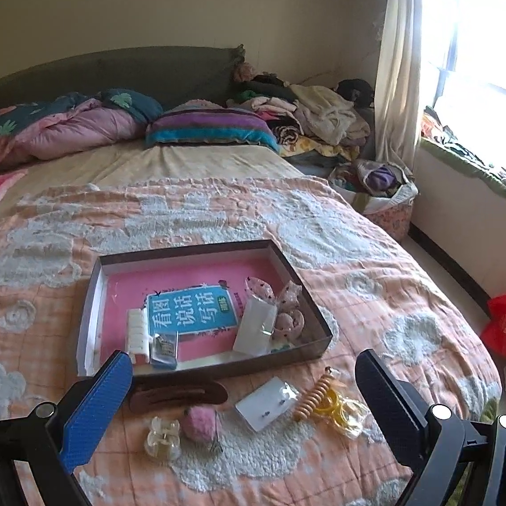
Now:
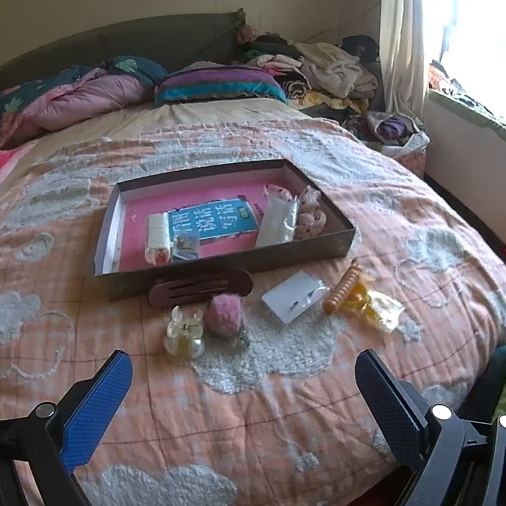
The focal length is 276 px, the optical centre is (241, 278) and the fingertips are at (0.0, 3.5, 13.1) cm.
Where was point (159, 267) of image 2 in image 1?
[139, 373]
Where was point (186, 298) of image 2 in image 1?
[165, 403]
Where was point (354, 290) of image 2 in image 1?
[324, 397]
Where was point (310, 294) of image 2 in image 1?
[281, 403]
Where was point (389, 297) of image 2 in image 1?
[358, 401]
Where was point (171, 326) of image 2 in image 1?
[151, 435]
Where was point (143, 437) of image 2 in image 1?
out of view
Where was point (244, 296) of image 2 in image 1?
[219, 404]
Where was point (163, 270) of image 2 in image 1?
[142, 377]
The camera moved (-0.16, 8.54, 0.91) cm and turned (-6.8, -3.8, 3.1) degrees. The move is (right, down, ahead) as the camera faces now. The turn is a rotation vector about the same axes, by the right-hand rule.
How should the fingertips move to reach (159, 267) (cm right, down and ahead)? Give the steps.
In image 1: (139, 373)
Lens distortion: too large to triangulate
Estimated depth: about 26.3 cm
Right of the camera: about -8.0 cm
Down from the camera: about -1.0 cm
From the fingertips = (right, down, depth) - fingertips = (-8.0, -1.0, 26.3) - (0.0, 3.5, 13.1) = (-8.0, -4.5, 13.2) cm
If I closed now, would that point be between the fingertips? no
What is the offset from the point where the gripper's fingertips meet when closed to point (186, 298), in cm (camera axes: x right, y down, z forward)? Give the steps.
In image 1: (165, 403)
Lens distortion: too large to triangulate
Estimated depth: about 27.5 cm
Right of the camera = (x - centre x) * depth / focal length = (186 - 241) * 27.5 / 276 = -5.5 cm
Down from the camera = (y - centre y) * depth / focal length = (298 - 278) * 27.5 / 276 = 2.0 cm
From the fingertips = (right, down, depth) - fingertips = (-5.5, 2.0, 27.5) - (0.0, 3.5, 13.1) = (-5.5, -1.5, 14.4) cm
If I closed now, would that point be between the fingertips? no
